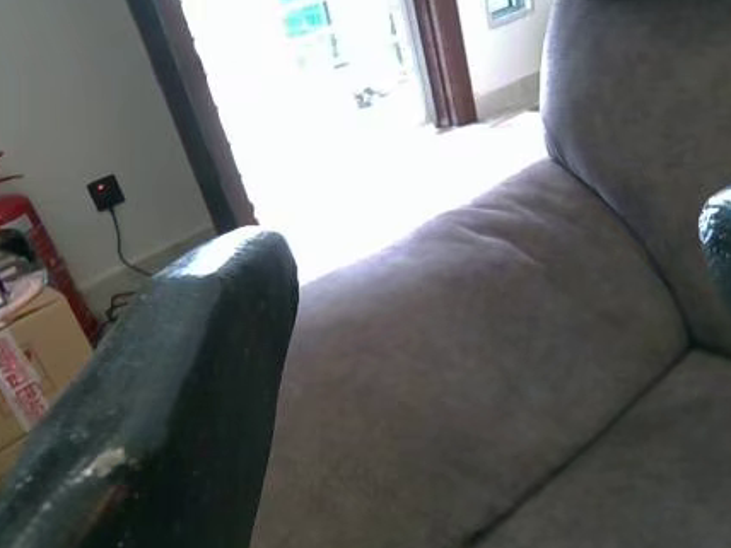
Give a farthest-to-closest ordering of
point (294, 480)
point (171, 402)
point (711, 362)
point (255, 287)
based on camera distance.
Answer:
point (711, 362) → point (294, 480) → point (255, 287) → point (171, 402)

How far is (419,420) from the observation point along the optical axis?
0.499 meters

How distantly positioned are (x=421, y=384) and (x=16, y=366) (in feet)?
2.628

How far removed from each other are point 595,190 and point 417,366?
1.031 ft

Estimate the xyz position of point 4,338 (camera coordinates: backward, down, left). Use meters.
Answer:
(-1.064, 0.096, 0.532)

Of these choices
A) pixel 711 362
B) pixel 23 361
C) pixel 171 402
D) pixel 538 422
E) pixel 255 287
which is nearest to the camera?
pixel 171 402

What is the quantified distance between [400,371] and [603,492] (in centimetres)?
18.0

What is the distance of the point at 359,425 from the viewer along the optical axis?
1.595ft

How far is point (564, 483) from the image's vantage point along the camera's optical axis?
0.527m

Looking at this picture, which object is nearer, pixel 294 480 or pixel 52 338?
pixel 294 480

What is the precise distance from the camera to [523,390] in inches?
21.30

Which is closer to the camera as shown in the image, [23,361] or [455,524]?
[455,524]

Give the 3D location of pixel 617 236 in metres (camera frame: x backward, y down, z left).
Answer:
(-0.656, -0.036, -0.248)

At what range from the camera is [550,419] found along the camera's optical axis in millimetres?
542

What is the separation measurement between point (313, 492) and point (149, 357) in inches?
16.25

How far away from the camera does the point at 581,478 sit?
0.526 meters

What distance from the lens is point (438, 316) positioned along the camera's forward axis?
0.560m

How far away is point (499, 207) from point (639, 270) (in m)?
0.152

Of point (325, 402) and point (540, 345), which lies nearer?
point (325, 402)

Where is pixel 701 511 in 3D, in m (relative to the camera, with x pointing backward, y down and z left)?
(-0.470, 0.169, -0.239)

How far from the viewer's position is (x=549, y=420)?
541 millimetres

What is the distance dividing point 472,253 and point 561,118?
0.227 metres

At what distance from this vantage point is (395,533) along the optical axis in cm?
46.1
